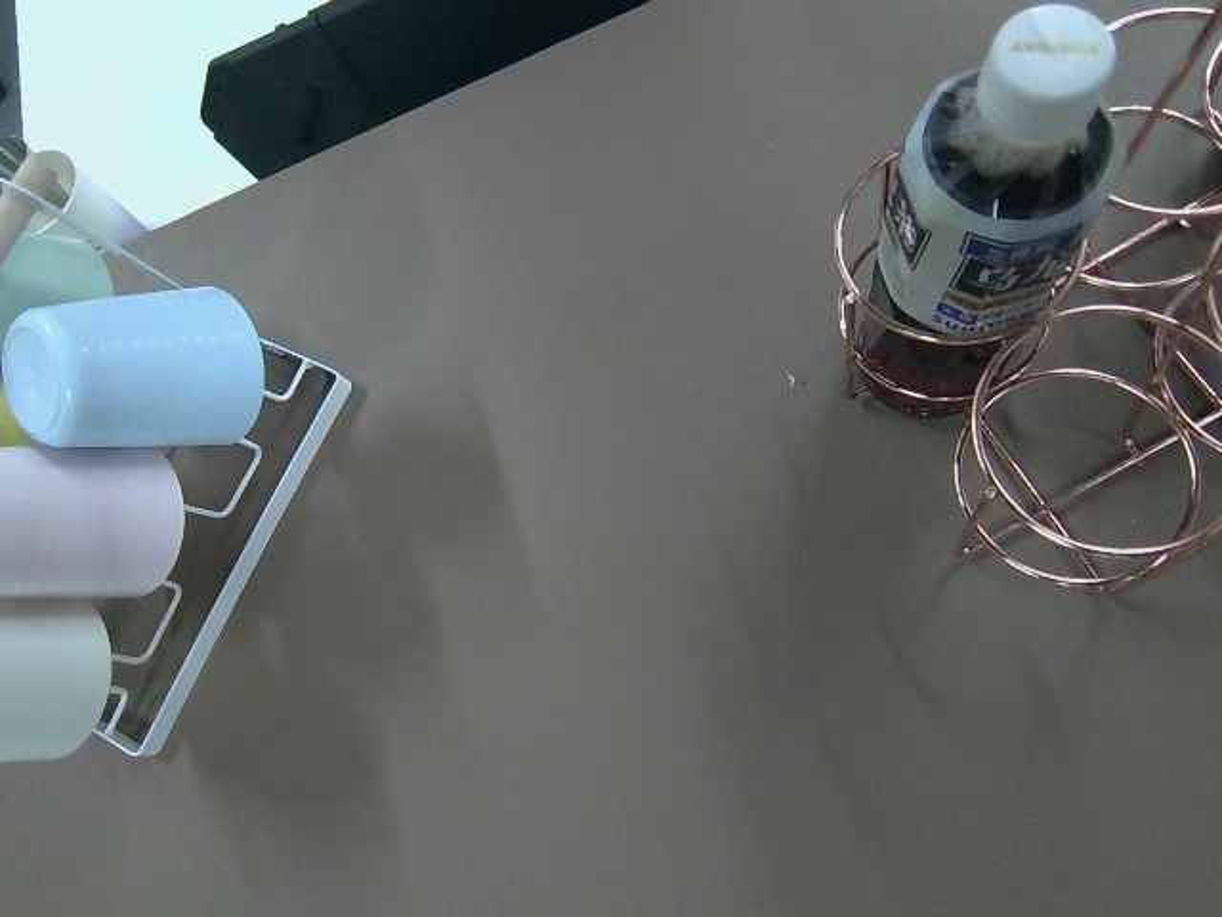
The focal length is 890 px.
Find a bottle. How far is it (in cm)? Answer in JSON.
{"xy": [1012, 161], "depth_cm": 24.2}
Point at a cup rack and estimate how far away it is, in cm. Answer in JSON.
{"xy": [1100, 400], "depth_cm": 40.1}
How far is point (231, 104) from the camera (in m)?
0.564
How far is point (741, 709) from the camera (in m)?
0.402
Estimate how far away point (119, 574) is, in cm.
38.8
